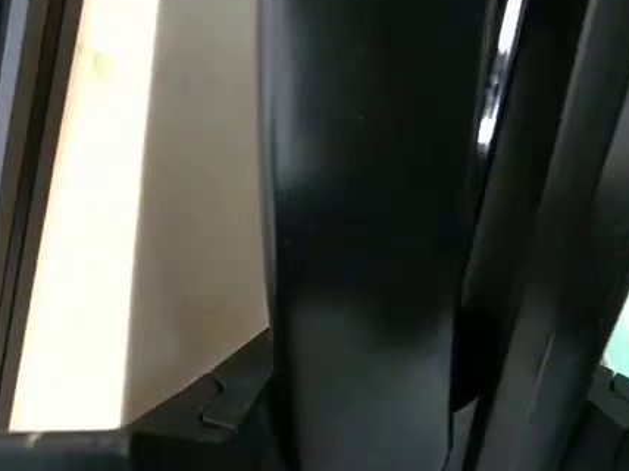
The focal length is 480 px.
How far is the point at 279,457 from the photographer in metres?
0.08

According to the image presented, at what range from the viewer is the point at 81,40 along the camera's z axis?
173 millimetres

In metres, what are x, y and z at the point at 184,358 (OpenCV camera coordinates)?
(-0.045, 0.043, 0.167)

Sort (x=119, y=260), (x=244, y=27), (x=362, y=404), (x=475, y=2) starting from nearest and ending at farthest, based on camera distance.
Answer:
(x=475, y=2) < (x=362, y=404) < (x=244, y=27) < (x=119, y=260)

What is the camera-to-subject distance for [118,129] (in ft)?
0.56

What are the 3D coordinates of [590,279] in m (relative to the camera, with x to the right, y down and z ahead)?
(0.030, 0.005, 0.049)

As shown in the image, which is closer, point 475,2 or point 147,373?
point 475,2

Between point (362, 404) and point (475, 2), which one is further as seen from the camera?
point (362, 404)

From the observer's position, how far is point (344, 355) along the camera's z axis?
0.06 m

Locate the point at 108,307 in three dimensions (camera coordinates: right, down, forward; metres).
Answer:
(-0.074, 0.026, 0.176)

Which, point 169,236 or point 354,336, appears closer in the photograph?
point 354,336

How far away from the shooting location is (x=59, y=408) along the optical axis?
0.611 feet

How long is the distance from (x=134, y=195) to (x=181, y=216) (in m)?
0.02

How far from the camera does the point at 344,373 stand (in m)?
0.06

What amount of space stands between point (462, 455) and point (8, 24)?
0.602 feet

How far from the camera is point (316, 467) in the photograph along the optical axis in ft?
0.23

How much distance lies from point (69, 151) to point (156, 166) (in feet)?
0.12

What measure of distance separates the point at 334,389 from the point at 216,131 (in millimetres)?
115

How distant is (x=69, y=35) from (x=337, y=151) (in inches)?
6.40

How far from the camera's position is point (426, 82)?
0.05 m

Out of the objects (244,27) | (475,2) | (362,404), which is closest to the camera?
(475,2)

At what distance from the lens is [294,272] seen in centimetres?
5.7

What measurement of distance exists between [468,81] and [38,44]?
0.557ft
